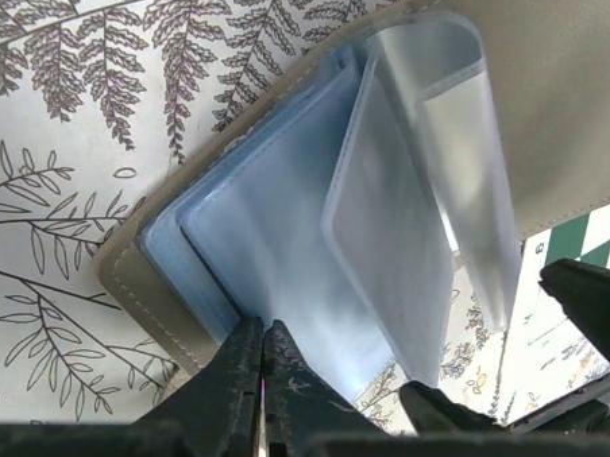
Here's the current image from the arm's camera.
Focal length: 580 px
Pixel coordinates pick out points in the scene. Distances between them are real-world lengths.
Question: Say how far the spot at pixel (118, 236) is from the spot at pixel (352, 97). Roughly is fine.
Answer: 6 cm

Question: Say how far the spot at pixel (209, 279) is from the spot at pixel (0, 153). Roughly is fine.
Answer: 5 cm

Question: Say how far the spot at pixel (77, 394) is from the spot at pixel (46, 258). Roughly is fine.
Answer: 3 cm

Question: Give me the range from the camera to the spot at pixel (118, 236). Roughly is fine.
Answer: 12 cm

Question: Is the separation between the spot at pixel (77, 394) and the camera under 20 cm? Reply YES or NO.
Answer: YES

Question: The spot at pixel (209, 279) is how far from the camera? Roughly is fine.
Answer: 13 cm

